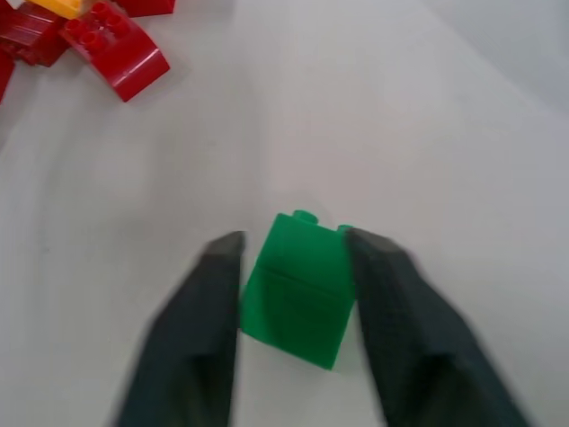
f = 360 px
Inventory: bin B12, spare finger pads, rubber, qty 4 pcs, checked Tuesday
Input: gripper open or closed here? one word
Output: Open
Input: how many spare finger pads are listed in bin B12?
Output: 4 pcs
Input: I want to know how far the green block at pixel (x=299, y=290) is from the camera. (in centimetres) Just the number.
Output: 9.8
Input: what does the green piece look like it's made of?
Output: Plastic
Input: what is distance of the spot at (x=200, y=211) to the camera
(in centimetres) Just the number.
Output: 14.5
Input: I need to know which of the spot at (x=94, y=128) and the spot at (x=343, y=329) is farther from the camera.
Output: spot at (x=94, y=128)
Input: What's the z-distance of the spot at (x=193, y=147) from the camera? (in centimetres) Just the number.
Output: 15.6
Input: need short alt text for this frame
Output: Gripper fingers around a green toy block
